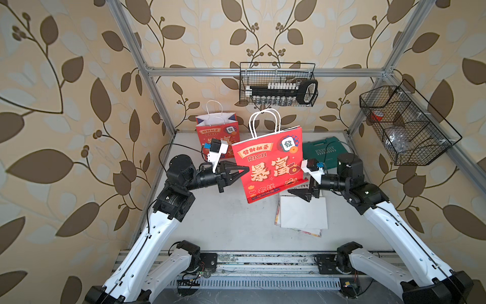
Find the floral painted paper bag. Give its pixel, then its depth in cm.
(317, 232), 83.0 cm
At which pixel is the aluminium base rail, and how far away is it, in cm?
(308, 270), 74.6 cm
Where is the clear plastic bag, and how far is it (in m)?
(397, 141), 0.713 m
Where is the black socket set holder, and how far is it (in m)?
(305, 92), 0.853 m
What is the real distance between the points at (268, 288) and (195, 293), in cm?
27.4
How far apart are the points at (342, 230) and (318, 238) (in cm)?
11.7
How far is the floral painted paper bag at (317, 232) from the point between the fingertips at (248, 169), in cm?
50.0
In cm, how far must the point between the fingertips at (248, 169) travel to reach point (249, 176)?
2.9
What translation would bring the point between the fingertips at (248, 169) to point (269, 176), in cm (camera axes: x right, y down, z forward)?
6.9, 3.0, 3.8
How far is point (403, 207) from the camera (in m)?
0.846
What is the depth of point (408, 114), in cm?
76.8
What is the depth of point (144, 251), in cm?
41.9
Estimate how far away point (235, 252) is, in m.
0.781
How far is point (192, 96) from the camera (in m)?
1.063
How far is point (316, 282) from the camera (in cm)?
72.0
